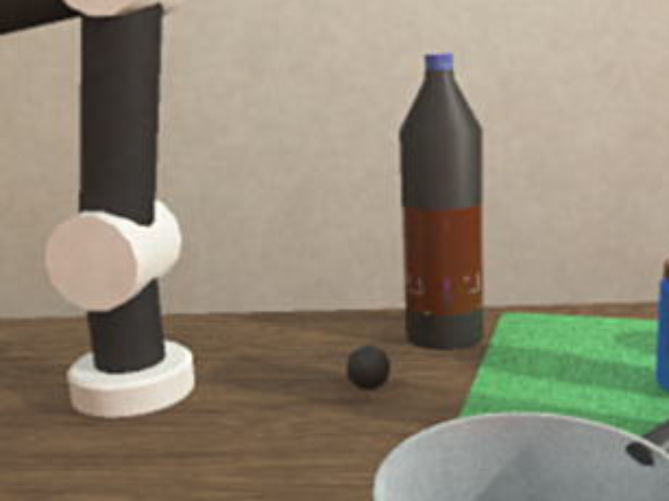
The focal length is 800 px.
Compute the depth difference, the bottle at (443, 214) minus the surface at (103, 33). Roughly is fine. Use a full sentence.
The depth of the bottle at (443, 214) minus the depth of the surface at (103, 33) comes out to 15 centimetres.
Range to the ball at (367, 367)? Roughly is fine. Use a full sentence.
The ball at (367, 367) lies at roughly 75 centimetres from the camera.
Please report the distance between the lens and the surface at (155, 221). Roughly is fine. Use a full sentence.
The surface at (155, 221) has a depth from the camera of 76 centimetres.
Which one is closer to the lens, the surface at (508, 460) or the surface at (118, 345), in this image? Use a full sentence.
Of the surface at (508, 460) and the surface at (118, 345), the one in front from the camera's view is the surface at (508, 460).
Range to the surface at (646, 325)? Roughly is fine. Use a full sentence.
In camera coordinates, the surface at (646, 325) has a depth of 89 centimetres.
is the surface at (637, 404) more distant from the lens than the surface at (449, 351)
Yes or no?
No
